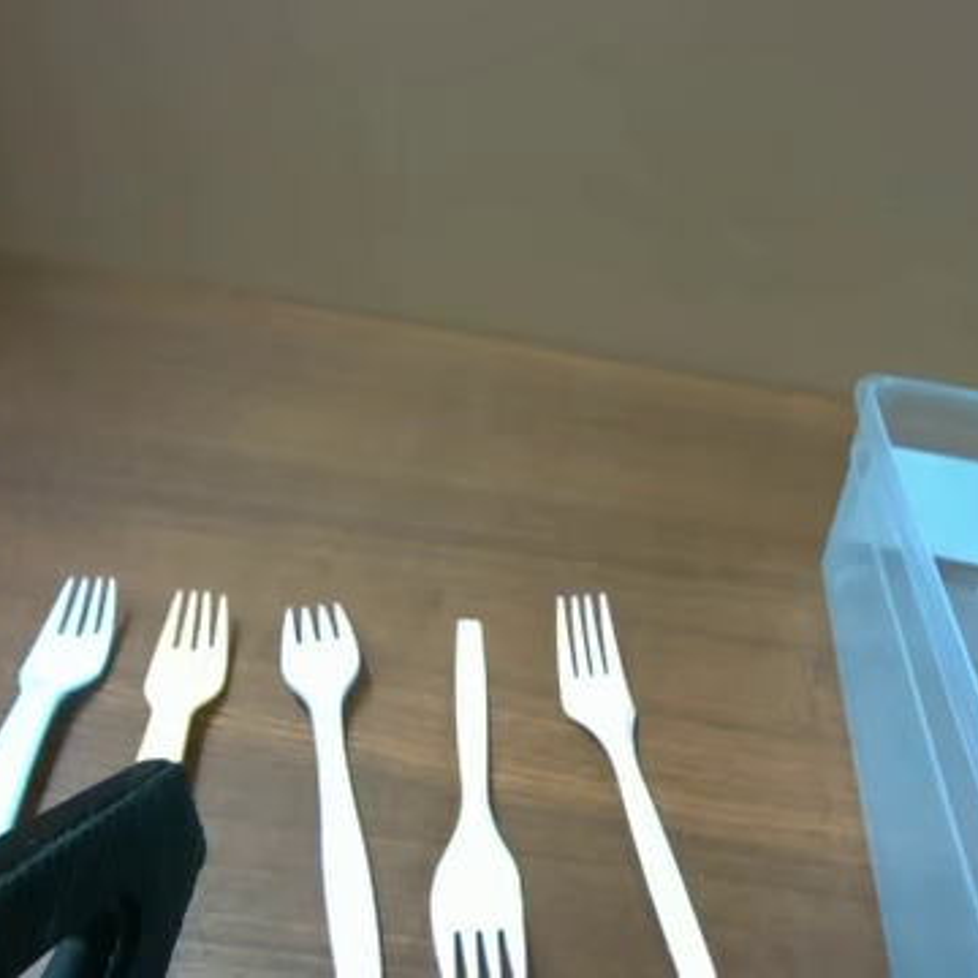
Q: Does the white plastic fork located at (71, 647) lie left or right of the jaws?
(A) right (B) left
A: (B)
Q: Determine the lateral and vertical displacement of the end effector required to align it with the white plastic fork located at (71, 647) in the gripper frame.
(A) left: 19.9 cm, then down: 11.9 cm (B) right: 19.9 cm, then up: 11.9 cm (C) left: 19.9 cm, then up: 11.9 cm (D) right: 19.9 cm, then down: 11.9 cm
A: (A)
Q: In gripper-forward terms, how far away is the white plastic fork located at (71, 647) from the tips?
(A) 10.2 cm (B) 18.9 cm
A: (B)
